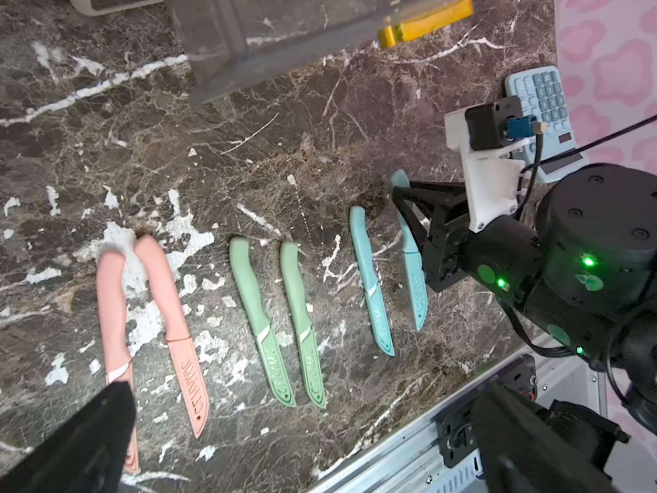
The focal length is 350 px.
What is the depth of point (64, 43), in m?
0.255
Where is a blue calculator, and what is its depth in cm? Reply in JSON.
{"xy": [536, 85], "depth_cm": 49.5}
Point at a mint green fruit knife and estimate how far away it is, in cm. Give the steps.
Pixel: (246, 280)
Edges: (234, 237), (283, 404)
Size in pixels = √((283 − 234)² + (404 − 237)²) = 174 px
Actual size ≈ 16.5 cm
Depth = focal length × actual size / size in pixels = 350 × 16.5 / 174 = 33.2 cm
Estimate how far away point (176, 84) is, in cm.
29.1
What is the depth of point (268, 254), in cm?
33.5
